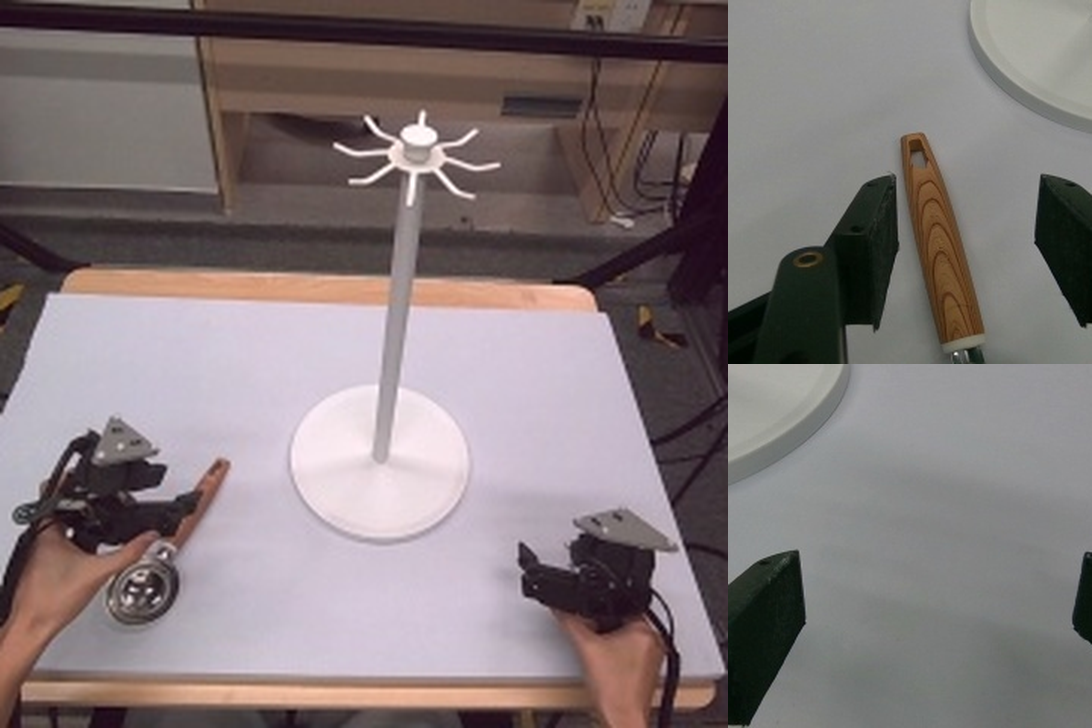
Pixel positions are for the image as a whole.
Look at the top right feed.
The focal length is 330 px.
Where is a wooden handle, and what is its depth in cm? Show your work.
Pixel: (939, 243)
Edge pixels: (918, 251), (961, 240)
Apparent span = sqrt((961 - 918)**2 + (251 - 240)**2) = 44 px
Actual span ~ 2.2 cm
Distance = focal length * actual span / apparent span = 330 * 2.2 / 44 = 16.5 cm
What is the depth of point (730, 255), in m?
0.18
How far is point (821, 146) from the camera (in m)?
0.21
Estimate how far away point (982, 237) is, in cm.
18.4
